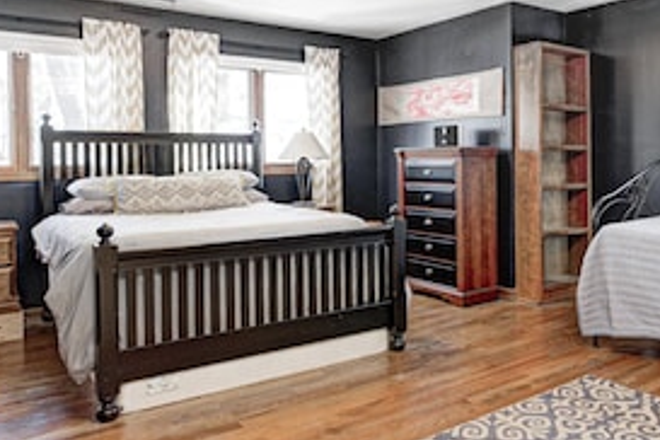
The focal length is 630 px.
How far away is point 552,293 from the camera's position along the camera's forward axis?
4.75 meters

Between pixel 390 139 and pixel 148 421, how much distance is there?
3.93 meters

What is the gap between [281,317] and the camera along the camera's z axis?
3486 mm

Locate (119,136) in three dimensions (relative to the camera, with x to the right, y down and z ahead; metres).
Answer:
(-1.51, -0.65, 5.00)

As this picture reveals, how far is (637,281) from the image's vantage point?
10.9ft

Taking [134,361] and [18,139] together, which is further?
[18,139]

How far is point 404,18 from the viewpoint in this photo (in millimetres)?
5318

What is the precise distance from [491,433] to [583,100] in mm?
3150

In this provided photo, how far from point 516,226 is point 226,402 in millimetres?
2625

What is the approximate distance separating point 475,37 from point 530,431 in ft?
11.5

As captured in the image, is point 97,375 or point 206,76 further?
point 206,76

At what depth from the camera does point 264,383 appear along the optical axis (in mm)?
3394

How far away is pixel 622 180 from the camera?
466 cm

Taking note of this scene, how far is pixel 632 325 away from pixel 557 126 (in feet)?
6.47

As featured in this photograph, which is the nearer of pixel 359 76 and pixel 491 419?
pixel 491 419

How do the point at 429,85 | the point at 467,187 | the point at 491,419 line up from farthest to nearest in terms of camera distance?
1. the point at 429,85
2. the point at 467,187
3. the point at 491,419

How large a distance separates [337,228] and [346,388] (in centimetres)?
87

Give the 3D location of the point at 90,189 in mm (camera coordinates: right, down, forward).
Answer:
(-1551, -229, 4579)

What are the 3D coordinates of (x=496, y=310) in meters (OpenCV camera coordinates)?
(1.25, 0.65, 4.54)

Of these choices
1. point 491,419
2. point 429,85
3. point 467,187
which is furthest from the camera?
point 429,85

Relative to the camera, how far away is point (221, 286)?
333 cm

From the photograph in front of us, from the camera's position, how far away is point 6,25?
480 cm

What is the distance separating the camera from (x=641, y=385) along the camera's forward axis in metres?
2.97
